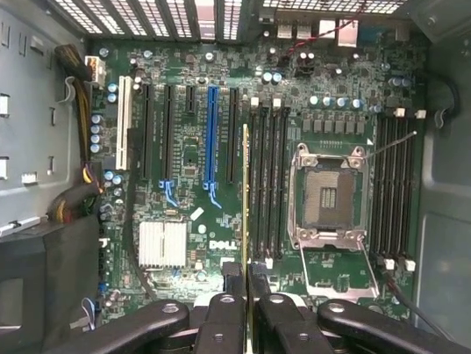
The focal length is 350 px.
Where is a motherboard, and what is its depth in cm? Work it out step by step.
Pixel: (267, 155)
Edges: (103, 177), (419, 172)
Apparent span = sqrt((419 - 103)^2 + (177 - 172)^2) = 316 px
Physical span ≈ 30.6 cm
Depth = focal length * physical span / apparent span = 350 * 30.6 / 316 = 33.9 cm
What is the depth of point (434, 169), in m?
0.33
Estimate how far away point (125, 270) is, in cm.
33.5
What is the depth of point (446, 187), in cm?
30.6
